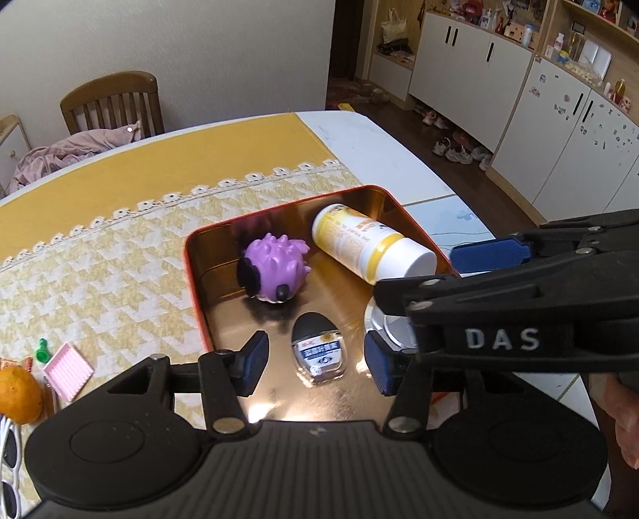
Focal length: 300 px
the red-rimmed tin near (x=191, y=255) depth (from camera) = 21.7 cm
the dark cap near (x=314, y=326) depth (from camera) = 21.9 cm
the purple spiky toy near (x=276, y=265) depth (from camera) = 21.7 cm
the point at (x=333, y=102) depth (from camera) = 222.5 cm
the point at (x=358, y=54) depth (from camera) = 244.3 cm
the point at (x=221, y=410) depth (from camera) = 6.2 cm
